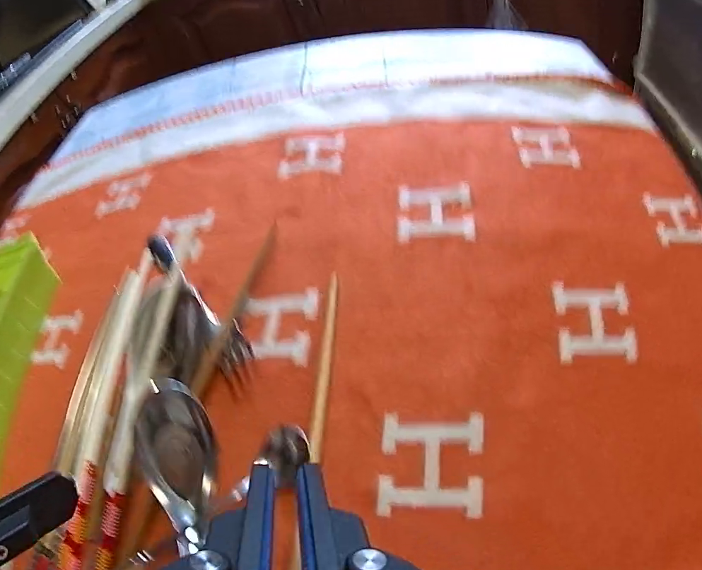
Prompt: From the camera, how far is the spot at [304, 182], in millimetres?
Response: 299 millimetres

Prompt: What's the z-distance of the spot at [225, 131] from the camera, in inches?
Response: 14.4 inches

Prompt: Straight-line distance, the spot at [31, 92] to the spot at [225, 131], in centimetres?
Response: 38.7 centimetres

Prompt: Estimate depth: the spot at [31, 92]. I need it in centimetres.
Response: 46.3 centimetres

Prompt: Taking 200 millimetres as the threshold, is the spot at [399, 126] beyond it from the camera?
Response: yes

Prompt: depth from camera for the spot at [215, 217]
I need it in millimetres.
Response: 295 millimetres

